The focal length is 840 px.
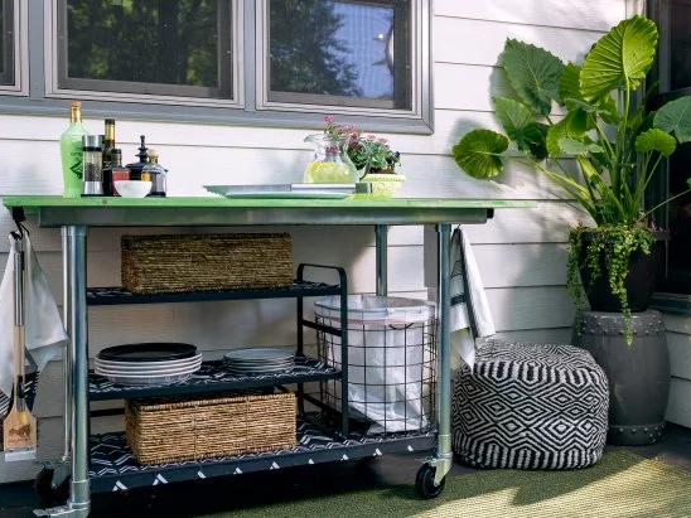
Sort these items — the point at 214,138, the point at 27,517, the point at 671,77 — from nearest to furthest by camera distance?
the point at 27,517 < the point at 214,138 < the point at 671,77

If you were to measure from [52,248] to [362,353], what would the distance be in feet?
3.45

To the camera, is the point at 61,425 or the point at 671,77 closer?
the point at 61,425

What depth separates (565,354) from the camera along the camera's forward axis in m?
2.99

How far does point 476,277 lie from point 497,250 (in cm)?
78

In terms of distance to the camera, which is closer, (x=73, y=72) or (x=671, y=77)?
(x=73, y=72)

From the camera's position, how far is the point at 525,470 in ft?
9.28

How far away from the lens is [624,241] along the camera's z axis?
306 centimetres

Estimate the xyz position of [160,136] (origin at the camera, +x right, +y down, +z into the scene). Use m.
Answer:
(-0.61, -0.41, 2.77)

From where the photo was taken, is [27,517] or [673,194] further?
[673,194]

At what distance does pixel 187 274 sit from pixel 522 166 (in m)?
1.61

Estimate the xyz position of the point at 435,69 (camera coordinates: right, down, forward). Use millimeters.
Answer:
(346, -726, 3208)

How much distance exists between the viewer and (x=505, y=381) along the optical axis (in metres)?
2.80

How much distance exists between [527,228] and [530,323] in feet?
1.28

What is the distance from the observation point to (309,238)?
9.92 ft

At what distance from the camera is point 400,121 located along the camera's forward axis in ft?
10.3

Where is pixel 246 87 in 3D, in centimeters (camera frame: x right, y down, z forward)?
(-34, -59, 289)

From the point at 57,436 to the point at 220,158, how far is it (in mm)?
1062

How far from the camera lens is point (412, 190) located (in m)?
3.17

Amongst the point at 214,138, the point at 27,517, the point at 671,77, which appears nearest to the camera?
the point at 27,517

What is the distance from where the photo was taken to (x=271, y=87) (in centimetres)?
296

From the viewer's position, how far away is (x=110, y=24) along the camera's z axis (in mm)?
2746

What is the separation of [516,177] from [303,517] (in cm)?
168
